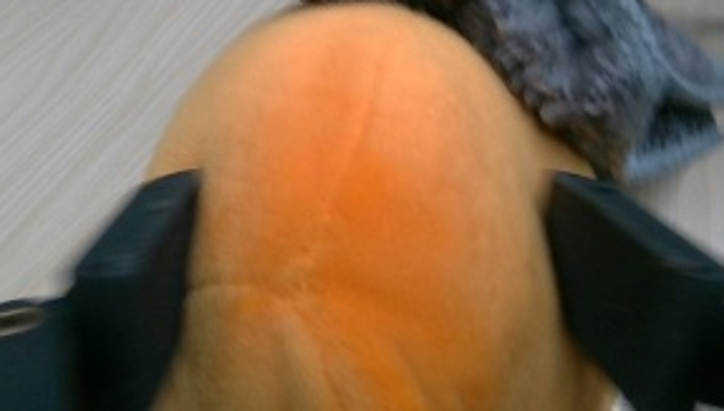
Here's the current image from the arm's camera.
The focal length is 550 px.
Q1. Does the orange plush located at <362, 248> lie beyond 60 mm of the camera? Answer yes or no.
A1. yes

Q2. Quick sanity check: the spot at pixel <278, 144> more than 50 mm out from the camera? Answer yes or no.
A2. yes

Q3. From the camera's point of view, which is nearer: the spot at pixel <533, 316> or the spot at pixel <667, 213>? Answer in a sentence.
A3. Looking at the spot at pixel <533, 316> and the spot at pixel <667, 213>, what sits nearer the lens is the spot at pixel <533, 316>.

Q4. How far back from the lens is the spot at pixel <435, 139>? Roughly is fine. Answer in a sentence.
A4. As far as I can tell, the spot at pixel <435, 139> is 82 mm from the camera.

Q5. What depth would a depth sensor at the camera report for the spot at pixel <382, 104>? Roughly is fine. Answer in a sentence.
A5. Seen from the camera, the spot at pixel <382, 104> lies at a depth of 83 mm.

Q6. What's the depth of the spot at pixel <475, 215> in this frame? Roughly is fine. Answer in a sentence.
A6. The distance between the lens and the spot at pixel <475, 215> is 82 mm.

